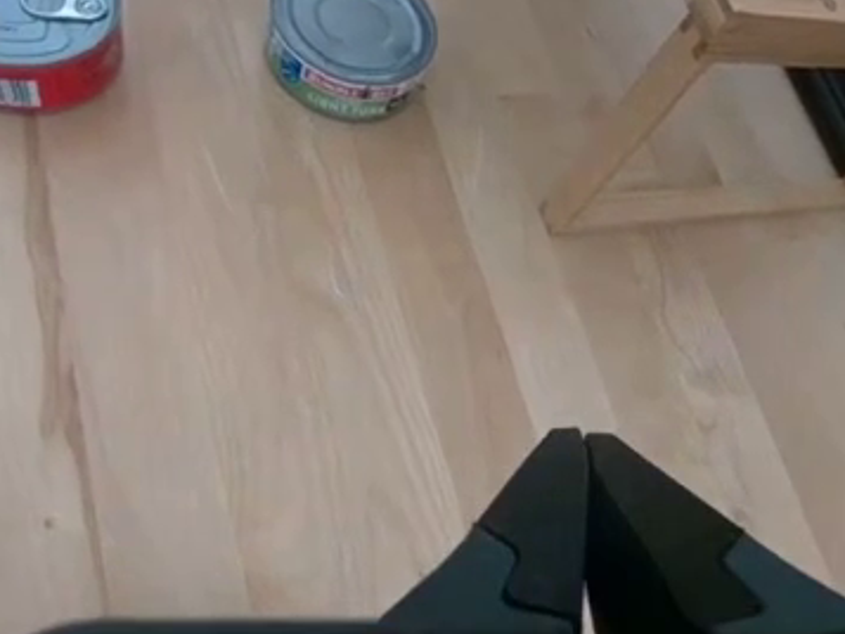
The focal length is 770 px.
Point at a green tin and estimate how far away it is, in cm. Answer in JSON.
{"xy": [351, 29], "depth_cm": 38.6}
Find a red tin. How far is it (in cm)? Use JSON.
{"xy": [1, 10], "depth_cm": 31.6}
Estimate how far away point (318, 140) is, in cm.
38.9
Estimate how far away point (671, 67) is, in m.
0.318
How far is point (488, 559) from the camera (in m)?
0.068
